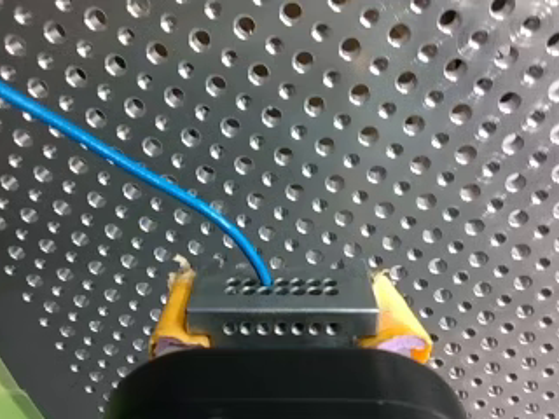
Q: What's the depth to pixel (355, 376)? Tell me briefly.
A: Estimated at 80 mm.
Q: What's the depth to the grey connector @ (282, 308)? Tell me briefly.
A: Estimated at 112 mm.
Q: What's the depth to pixel (338, 192)? Tell me briefly.
A: Estimated at 257 mm.
Q: What's the depth to pixel (444, 294)? Tell me briefly.
A: Estimated at 285 mm.
